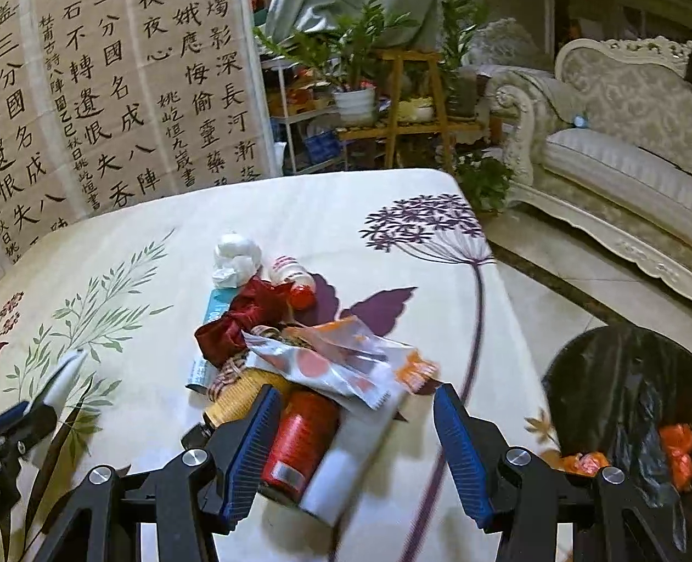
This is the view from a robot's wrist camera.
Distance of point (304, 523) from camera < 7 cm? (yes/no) No
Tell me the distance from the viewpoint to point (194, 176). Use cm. 92.9 cm
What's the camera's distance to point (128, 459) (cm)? 14.6 cm
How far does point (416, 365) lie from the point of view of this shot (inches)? 6.5 in
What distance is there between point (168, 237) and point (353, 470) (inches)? 12.8 in
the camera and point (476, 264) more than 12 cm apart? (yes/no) Yes
